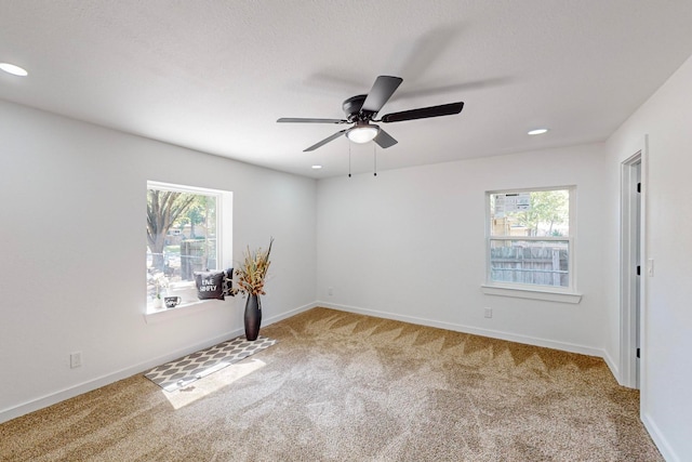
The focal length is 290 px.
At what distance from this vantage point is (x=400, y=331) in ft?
13.6

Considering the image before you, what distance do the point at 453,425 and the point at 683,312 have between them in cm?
158

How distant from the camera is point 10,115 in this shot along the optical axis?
2240 mm

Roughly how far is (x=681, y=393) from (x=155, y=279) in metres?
4.36

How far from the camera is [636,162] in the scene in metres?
2.59

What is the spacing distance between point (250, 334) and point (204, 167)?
221 cm

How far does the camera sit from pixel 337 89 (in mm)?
2037

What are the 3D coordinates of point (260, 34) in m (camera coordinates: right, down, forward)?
(-0.43, -0.99, 1.47)

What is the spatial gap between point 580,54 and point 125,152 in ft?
12.2

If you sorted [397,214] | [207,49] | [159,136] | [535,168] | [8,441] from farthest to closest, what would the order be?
[397,214], [535,168], [159,136], [8,441], [207,49]

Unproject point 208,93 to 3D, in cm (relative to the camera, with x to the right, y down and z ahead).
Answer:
(-98, -98, 208)

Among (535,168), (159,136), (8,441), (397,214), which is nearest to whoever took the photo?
(8,441)

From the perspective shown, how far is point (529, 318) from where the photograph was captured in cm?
369

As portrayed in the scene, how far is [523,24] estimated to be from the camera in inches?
55.5

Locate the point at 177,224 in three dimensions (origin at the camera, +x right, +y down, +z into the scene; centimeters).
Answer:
(-204, -8, 355)

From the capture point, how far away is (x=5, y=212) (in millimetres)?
2225

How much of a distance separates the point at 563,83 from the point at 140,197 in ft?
12.4

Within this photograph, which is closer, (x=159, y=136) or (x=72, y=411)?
(x=72, y=411)

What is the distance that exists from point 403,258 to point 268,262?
6.73ft

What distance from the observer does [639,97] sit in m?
2.17

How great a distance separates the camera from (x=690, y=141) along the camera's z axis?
165 cm

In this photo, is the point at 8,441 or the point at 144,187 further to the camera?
the point at 144,187

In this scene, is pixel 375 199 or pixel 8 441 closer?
pixel 8 441
